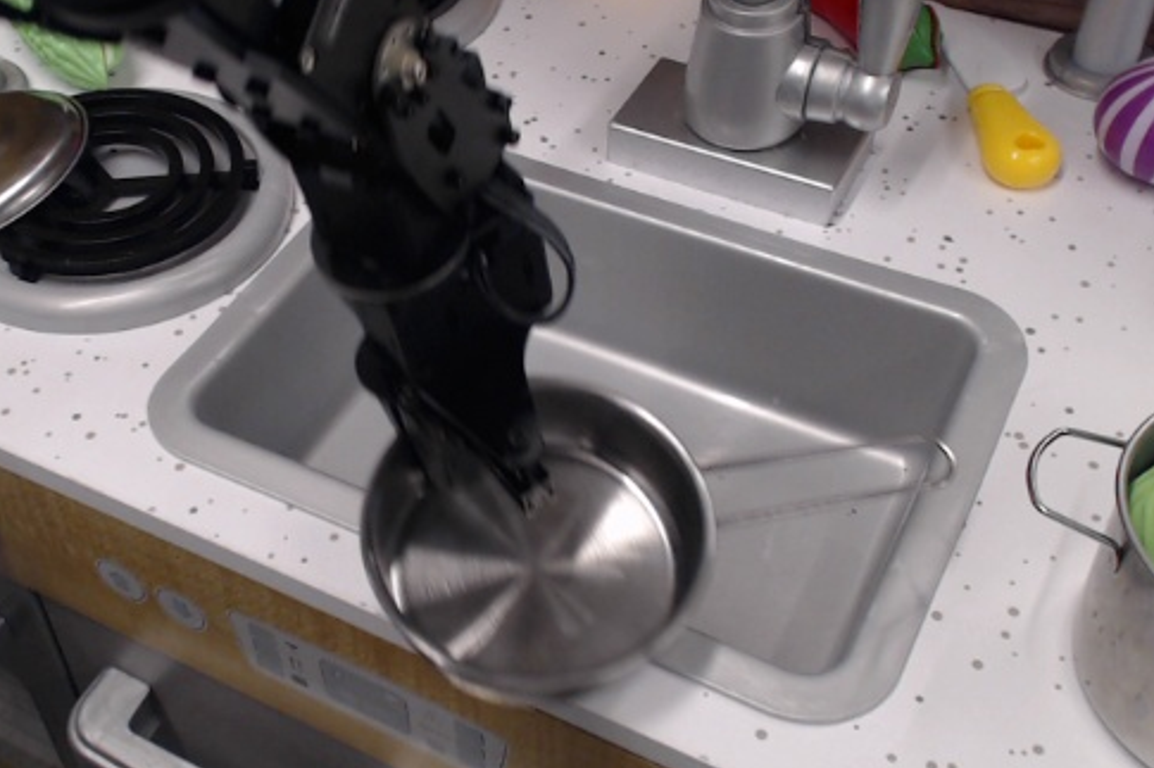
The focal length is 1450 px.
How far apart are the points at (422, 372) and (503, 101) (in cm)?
7.9
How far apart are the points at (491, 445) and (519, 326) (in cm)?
3.7
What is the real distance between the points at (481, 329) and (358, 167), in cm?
7.7
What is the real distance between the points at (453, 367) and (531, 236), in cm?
4.2
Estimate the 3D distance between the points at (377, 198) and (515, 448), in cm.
8.1
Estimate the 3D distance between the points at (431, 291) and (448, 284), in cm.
0.5
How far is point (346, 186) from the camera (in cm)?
32.7
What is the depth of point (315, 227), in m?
0.360
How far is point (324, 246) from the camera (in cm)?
35.5
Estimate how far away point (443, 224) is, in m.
0.353
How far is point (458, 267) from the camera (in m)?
0.361
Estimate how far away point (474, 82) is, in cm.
34.4
